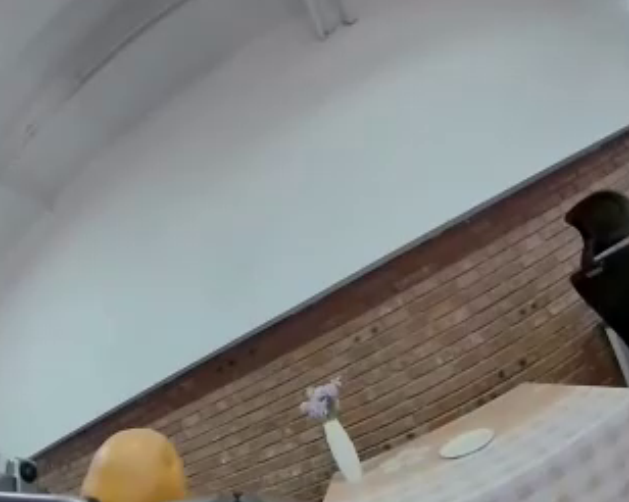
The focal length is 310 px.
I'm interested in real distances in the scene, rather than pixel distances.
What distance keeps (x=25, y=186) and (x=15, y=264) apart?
0.666 metres

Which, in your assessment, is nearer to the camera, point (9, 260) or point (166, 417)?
point (166, 417)

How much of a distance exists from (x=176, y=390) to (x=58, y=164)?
187.5cm

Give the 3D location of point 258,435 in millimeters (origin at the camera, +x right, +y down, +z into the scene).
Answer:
(-231, 838, 1223)

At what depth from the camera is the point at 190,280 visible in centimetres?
143.0

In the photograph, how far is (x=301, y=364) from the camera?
1325 mm

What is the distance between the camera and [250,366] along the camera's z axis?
135.7cm

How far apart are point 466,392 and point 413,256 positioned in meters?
0.625

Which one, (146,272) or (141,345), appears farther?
(146,272)

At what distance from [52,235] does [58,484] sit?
6.093 feet

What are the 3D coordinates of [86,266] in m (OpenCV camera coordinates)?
(-1.395, 0.019, 1.610)

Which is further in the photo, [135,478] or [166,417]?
[166,417]

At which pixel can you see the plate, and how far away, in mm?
[470, 441], 736 mm

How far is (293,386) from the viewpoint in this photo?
129.1 centimetres

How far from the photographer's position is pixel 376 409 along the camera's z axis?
3.947ft

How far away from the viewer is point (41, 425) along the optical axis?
1264 mm

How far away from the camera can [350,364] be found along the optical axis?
1.293 m

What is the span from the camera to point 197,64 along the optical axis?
1.967 meters
